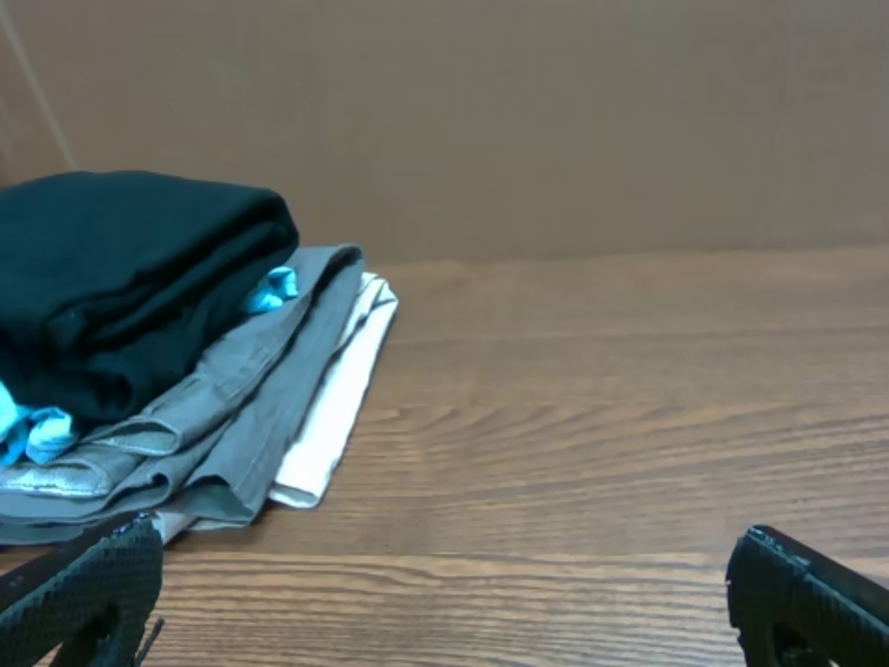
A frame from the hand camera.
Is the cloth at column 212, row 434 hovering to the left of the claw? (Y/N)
Y
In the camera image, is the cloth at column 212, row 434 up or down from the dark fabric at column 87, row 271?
Down
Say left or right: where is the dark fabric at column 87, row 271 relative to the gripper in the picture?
Left
